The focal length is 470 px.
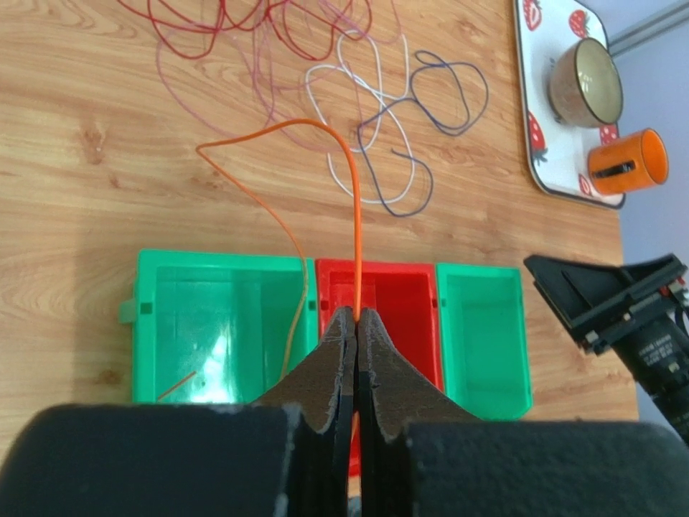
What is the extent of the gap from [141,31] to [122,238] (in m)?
0.17

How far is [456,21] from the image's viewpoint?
605mm

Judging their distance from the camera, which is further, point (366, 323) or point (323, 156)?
point (323, 156)

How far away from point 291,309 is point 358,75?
28.2 cm

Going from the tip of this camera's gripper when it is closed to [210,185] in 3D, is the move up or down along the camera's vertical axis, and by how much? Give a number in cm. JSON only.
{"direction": "up", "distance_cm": 8.1}

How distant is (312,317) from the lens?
13.23 inches

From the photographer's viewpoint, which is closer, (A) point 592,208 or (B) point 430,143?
(B) point 430,143

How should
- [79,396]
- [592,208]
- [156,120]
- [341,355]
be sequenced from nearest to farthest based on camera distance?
[341,355], [79,396], [156,120], [592,208]

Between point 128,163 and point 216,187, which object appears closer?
point 128,163

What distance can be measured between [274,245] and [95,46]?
205 millimetres

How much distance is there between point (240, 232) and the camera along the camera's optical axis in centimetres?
40.2

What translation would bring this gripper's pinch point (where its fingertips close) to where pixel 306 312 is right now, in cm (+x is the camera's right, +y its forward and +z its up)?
(-3.1, 18.5, -1.8)

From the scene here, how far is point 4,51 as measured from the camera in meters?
0.33

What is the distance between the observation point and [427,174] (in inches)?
21.08

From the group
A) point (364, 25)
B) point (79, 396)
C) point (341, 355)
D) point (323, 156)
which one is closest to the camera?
point (341, 355)

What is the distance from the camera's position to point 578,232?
2.285ft

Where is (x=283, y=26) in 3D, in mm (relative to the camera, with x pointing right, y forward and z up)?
(-59, 456, 225)

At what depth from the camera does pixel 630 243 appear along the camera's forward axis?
2.674 feet

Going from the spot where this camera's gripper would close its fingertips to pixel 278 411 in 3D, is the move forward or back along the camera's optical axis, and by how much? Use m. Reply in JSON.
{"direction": "back", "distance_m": 0.115}

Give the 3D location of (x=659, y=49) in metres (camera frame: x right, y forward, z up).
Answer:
(0.562, 0.808, 0.372)

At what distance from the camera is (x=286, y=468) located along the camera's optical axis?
0.03m

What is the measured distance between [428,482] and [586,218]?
0.78 meters

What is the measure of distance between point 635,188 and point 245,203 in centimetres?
60.7

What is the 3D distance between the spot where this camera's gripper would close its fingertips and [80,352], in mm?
259

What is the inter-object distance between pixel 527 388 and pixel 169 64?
442 mm

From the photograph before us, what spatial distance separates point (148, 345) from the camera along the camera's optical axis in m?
0.27

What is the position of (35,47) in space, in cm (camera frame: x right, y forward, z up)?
(-22.0, 33.7, 15.0)
